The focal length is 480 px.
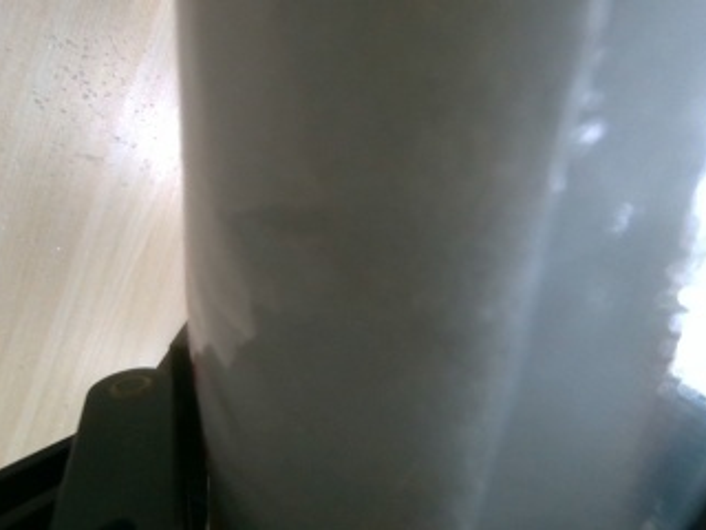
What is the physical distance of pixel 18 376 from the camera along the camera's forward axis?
0.713 ft

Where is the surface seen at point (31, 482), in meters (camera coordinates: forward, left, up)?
(0.065, 0.045, -0.030)

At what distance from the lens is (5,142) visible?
0.16 meters

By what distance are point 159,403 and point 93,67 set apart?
178 mm

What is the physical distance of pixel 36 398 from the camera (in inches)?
9.35

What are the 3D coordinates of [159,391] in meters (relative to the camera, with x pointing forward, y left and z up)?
(0.072, 0.029, -0.019)

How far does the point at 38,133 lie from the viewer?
17.8 centimetres

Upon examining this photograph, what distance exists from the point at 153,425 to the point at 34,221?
168 mm

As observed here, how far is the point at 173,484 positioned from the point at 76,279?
21.3 centimetres

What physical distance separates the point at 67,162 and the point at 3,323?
2.86 inches

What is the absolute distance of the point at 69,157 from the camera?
199 millimetres

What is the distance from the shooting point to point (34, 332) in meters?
0.22

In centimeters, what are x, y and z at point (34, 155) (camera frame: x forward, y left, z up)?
(17.9, 12.2, 4.2)

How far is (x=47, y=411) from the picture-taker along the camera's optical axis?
251mm

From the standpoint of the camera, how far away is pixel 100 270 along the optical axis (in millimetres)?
253

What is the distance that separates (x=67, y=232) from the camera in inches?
8.48
